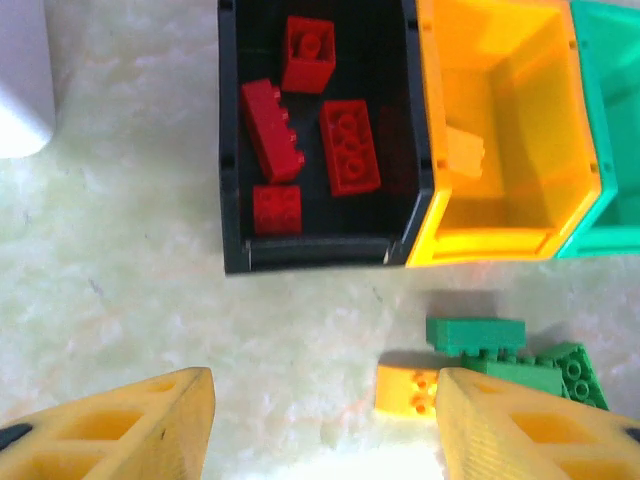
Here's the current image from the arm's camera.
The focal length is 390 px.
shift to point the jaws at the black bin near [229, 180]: 2.0 in to the left and 0.0 in up
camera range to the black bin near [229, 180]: 7.9 in
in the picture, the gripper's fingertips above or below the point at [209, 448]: above
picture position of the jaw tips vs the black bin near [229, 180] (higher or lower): lower
